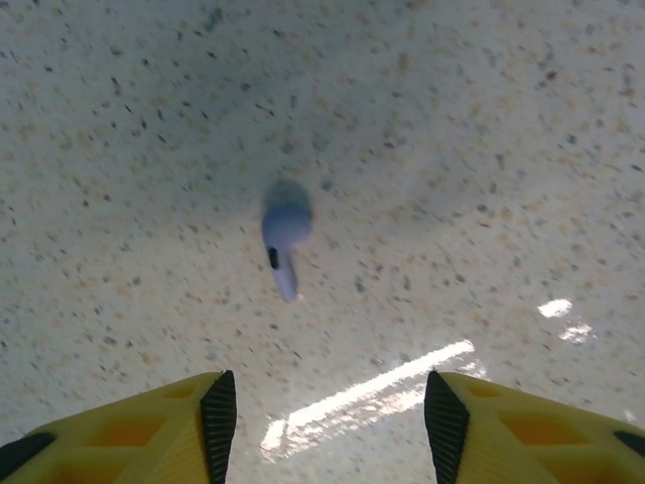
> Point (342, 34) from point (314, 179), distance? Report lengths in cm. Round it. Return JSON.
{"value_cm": 4}
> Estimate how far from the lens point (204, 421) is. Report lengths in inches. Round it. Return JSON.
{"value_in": 3}
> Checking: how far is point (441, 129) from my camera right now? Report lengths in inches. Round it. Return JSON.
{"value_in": 5}
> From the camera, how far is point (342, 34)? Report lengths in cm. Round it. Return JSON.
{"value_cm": 12}
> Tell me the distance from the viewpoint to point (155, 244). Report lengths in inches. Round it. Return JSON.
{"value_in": 5}
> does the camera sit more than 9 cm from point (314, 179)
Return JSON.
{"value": true}
